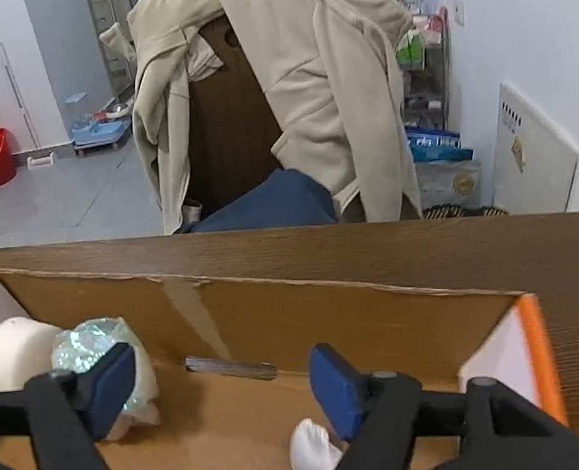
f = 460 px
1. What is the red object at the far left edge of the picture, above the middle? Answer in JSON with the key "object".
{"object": "a red bucket or bin, partly out of view"}
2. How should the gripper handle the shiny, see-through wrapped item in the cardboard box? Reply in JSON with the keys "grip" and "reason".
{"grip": "close gently and lift slowly", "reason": "the thin wrapping could slip or tear"}
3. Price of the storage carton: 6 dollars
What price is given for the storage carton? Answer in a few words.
6 dollars
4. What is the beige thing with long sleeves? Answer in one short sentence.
It is a jacket or similar garment draped over a chair.
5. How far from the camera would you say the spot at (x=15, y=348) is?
It's about 22.0 cm away.
